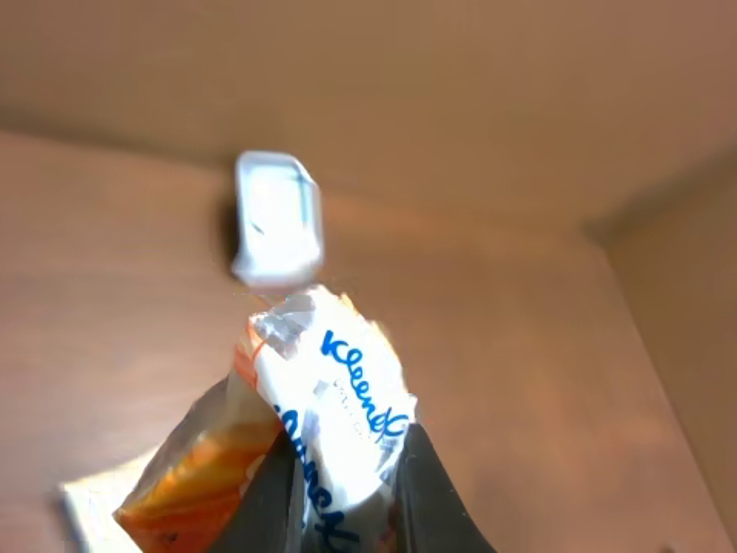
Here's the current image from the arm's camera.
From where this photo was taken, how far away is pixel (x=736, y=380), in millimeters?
It's 884 millimeters away.

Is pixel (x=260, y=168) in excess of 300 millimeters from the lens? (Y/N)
Y

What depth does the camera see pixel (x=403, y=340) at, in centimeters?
67.4 centimeters, roughly.

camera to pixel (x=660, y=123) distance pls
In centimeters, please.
I'd estimate 77.7 centimeters.

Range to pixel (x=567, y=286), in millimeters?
950 millimeters or so.

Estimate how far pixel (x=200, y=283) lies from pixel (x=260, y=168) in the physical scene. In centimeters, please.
Around 14.4 centimeters, point to point.

